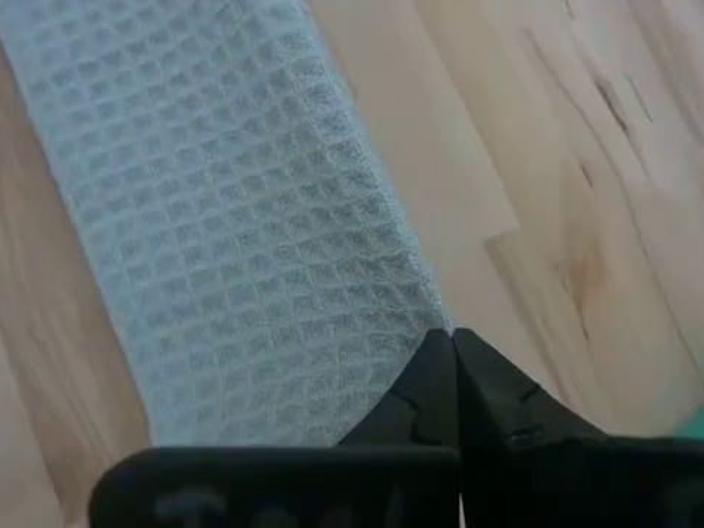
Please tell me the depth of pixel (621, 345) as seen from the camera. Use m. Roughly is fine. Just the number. 0.19
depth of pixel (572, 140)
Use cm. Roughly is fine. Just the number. 21
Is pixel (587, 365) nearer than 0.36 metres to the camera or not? yes
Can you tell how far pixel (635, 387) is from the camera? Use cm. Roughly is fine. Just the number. 18
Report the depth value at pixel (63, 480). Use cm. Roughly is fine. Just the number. 13
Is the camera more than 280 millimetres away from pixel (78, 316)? no
